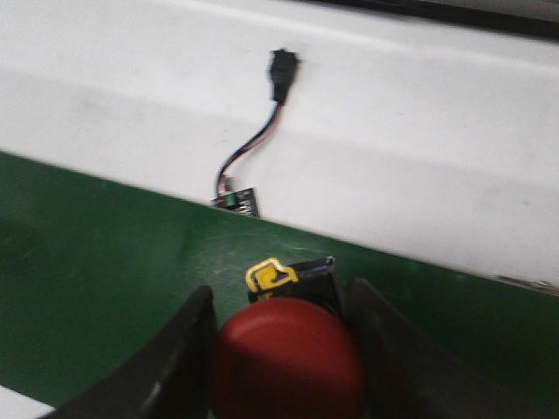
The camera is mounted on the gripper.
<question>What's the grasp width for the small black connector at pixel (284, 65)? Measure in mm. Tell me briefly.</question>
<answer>The real width of the small black connector at pixel (284, 65) is roughly 18 mm.</answer>
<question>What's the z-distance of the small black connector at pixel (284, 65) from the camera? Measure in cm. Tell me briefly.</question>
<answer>The small black connector at pixel (284, 65) lies at roughly 31.9 cm from the camera.</answer>
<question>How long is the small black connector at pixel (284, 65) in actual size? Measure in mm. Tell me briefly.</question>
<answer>A ruler laid along the small black connector at pixel (284, 65) would read about 36 mm.</answer>
